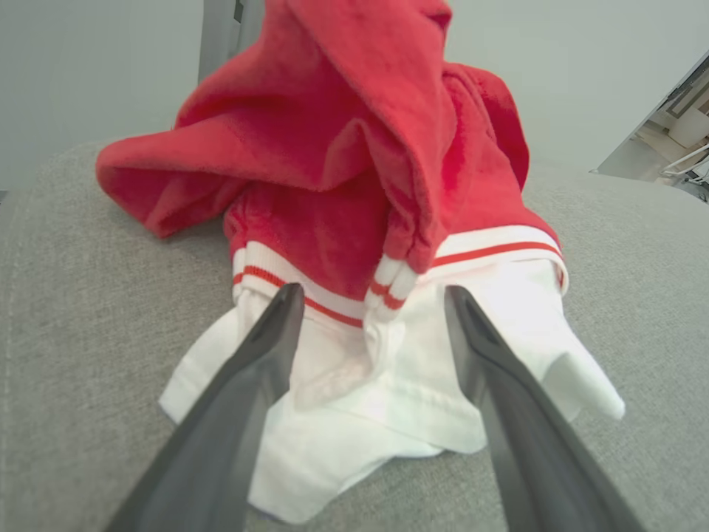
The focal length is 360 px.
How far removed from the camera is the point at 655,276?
0.30 m

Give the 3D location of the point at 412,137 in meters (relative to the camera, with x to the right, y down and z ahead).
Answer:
(0.013, -0.029, 0.082)

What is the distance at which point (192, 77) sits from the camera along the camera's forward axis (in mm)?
437

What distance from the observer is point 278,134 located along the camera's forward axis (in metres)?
0.12

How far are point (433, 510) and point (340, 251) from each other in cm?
9.2

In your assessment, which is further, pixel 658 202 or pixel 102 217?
pixel 658 202

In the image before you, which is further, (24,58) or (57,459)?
(24,58)

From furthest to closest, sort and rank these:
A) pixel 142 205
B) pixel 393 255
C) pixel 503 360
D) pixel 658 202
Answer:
pixel 658 202 → pixel 142 205 → pixel 393 255 → pixel 503 360

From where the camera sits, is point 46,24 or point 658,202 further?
point 658,202

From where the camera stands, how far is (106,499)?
0.10m

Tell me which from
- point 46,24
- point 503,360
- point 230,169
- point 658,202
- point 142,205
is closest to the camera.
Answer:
point 503,360

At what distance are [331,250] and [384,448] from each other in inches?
2.62

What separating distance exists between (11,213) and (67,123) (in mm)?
327

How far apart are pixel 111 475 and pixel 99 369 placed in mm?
37

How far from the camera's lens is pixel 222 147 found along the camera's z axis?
12.0cm

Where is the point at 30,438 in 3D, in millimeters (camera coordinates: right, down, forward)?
(-107, 57, 116)

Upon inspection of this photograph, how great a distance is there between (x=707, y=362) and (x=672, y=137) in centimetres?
469.0

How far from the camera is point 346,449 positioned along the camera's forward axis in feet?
0.35

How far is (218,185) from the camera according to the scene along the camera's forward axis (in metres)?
0.14

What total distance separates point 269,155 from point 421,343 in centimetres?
8.1

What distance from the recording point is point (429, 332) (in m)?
0.13

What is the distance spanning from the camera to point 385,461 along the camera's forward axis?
0.410 feet

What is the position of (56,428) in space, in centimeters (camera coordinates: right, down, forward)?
(-9.8, 5.4, 11.7)
